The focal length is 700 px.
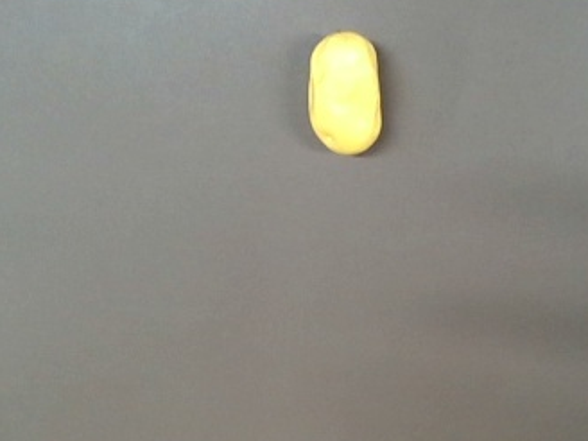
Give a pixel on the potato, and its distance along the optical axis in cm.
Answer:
[343, 92], 52.3 cm

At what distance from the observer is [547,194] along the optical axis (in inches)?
22.55

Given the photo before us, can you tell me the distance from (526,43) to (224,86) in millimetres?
246

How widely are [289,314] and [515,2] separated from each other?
0.32 m

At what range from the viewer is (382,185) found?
0.59 metres

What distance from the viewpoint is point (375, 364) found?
2.049ft

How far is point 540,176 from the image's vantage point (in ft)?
1.87

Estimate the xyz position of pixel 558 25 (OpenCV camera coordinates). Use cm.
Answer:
(20.9, -15.3, 54.7)

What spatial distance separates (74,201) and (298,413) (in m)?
0.28

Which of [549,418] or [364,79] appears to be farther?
[549,418]

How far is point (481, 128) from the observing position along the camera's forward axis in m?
0.57

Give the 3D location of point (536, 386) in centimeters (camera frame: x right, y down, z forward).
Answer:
(22.2, 15.1, 60.6)

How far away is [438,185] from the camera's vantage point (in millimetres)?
585

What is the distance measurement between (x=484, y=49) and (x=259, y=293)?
0.923ft

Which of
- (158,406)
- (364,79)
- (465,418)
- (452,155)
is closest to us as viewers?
(364,79)

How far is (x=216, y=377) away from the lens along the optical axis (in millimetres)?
651

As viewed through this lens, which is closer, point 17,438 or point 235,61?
point 235,61

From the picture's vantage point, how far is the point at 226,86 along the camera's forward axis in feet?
1.96
